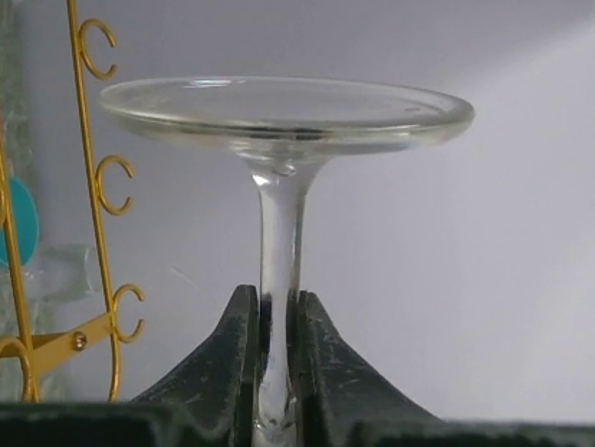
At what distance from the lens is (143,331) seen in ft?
2.972

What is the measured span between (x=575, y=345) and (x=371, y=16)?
1.943 ft

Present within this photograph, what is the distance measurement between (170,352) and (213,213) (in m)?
0.237

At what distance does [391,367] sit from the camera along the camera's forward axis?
2.915 ft

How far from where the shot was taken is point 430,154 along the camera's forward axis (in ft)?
2.804

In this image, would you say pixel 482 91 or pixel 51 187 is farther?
pixel 51 187

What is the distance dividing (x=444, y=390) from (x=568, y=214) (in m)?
0.329

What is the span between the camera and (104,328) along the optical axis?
30.2cm

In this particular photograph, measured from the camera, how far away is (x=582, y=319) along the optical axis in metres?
0.866

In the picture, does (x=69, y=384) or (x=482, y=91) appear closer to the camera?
(x=482, y=91)

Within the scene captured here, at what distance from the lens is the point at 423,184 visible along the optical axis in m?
0.860

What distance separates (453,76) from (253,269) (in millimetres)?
420

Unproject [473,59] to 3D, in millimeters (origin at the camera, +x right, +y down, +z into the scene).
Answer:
(261, -243, 837)

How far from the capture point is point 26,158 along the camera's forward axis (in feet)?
2.771

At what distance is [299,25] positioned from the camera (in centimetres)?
85.5

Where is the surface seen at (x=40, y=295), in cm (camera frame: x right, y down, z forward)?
(-30.1, 8.4, 65.2)

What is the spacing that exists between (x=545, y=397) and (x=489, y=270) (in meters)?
0.221

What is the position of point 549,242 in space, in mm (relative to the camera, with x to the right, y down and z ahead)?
(382, 28, 856)

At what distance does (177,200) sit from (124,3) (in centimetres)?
32.2

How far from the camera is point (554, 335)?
0.871 m
